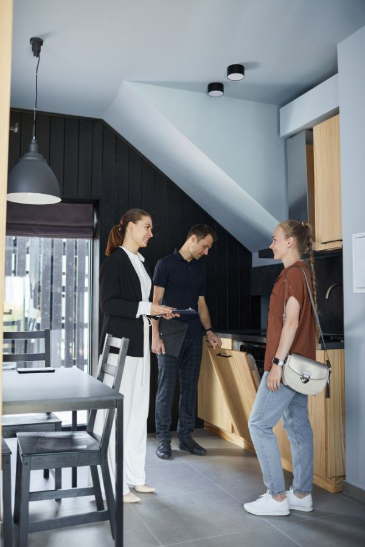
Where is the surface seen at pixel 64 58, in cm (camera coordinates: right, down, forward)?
(-76, -138, 313)

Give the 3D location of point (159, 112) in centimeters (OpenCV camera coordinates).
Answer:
(-17, -117, 353)

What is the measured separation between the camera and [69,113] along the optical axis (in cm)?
407

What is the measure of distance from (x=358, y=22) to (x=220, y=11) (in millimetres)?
793

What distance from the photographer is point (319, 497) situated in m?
2.76

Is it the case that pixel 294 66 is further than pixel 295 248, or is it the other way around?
pixel 294 66

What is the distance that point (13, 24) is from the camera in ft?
8.77

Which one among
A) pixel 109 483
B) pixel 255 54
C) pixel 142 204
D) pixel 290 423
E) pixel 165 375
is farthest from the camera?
pixel 142 204

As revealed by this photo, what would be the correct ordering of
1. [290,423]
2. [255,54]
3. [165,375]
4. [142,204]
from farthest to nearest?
[142,204], [165,375], [255,54], [290,423]

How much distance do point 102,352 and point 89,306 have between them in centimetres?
188

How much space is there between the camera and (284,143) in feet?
12.7

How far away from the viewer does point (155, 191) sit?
4.35m

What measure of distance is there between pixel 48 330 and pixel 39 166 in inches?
39.6

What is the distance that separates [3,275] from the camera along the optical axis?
1.13 meters

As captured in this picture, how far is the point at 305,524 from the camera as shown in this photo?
94.5 inches

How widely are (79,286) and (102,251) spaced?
24.1 inches

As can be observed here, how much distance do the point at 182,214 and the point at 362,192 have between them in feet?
6.36

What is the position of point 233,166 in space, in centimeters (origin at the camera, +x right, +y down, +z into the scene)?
(38, -81, 369)

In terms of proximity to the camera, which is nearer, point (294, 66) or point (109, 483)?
point (109, 483)

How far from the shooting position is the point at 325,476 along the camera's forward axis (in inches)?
112

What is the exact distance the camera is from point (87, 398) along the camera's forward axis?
188cm

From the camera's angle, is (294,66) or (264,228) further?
(264,228)

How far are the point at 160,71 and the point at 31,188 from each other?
1.26 metres
